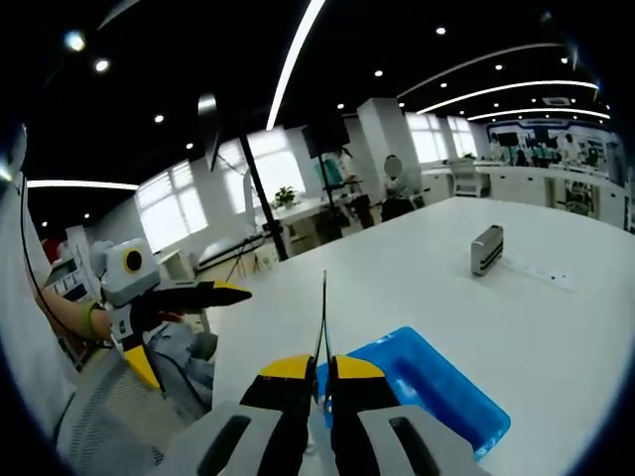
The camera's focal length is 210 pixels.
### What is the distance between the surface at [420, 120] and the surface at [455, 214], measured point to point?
Estimated: 5.377m.

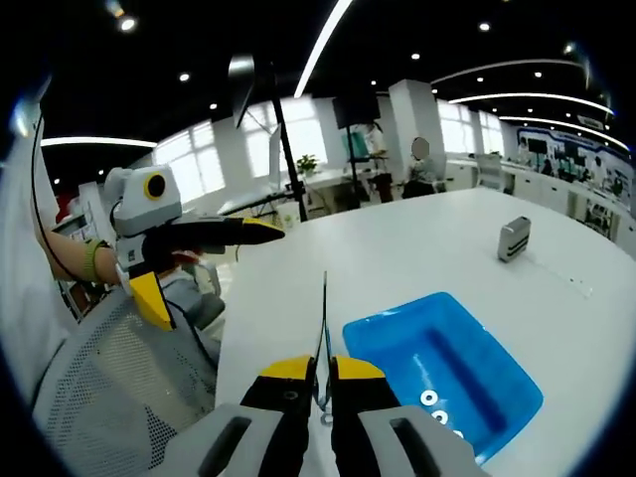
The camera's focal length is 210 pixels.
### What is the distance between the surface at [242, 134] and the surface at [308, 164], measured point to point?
Estimated: 1.792m.

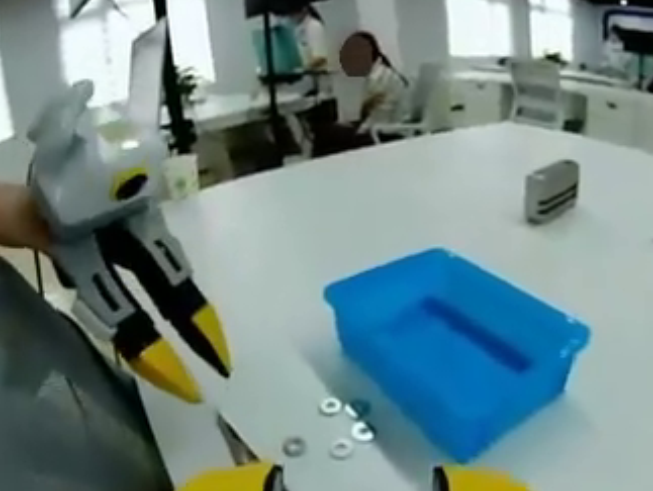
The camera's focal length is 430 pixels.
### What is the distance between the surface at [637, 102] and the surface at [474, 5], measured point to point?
Estimated: 3.740m.

